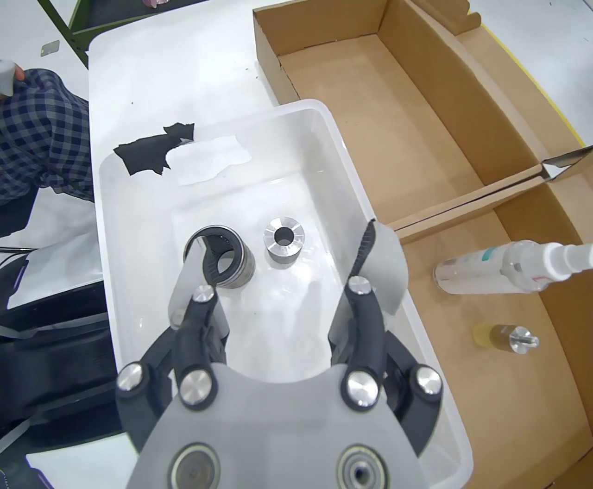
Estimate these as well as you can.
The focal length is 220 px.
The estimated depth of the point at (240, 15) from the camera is 37 centimeters.
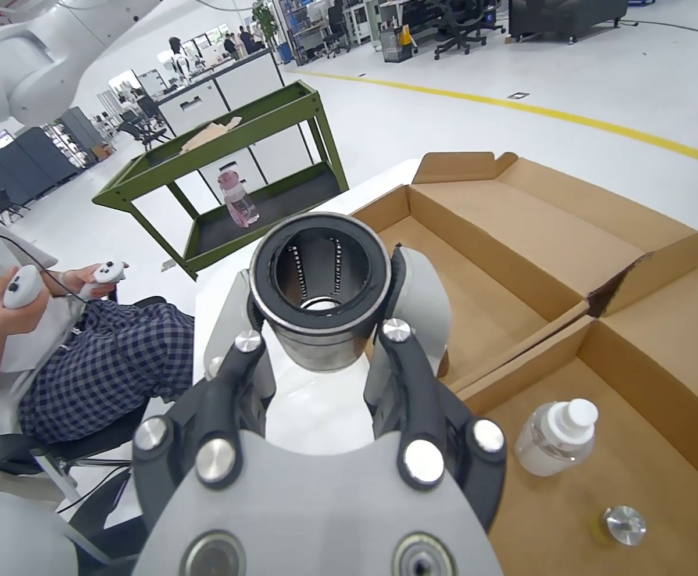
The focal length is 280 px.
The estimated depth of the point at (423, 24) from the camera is 373 centimeters.
